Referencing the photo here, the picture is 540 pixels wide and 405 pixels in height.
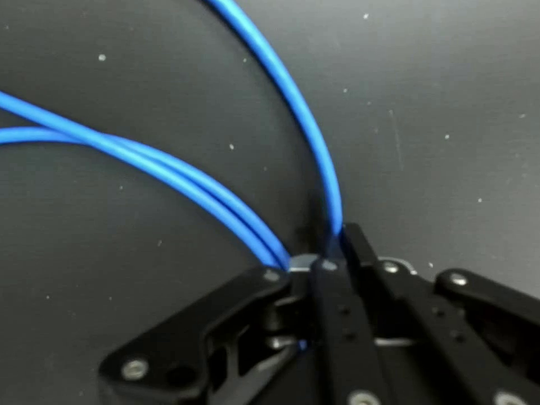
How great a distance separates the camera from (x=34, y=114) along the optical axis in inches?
6.29

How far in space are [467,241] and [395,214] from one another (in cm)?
3.5

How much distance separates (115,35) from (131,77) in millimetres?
16

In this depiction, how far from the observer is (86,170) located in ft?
0.562

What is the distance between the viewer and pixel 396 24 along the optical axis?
15.4 centimetres

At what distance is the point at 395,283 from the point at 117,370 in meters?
0.077

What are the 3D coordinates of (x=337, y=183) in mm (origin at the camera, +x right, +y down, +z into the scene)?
(27, -8, 165)

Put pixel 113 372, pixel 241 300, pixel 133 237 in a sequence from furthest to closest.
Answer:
pixel 133 237 → pixel 241 300 → pixel 113 372

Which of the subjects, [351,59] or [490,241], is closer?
[351,59]

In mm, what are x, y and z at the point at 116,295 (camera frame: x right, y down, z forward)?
(-71, 43, 190)

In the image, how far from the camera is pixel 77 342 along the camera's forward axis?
0.198 m

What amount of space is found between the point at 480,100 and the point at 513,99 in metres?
0.013

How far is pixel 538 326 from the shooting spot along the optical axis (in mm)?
102

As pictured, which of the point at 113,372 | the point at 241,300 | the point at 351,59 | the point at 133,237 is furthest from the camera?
the point at 133,237

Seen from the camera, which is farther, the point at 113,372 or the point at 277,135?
the point at 277,135

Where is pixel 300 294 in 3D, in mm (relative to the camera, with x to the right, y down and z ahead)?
(9, 27, 123)

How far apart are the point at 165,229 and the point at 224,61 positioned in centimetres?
7.5

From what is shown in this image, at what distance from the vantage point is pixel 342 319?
0.312 ft

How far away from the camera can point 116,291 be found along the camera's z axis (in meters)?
0.189

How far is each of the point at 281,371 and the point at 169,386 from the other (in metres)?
0.024

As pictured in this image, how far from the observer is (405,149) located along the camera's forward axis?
6.63 inches

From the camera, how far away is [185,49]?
0.156 meters
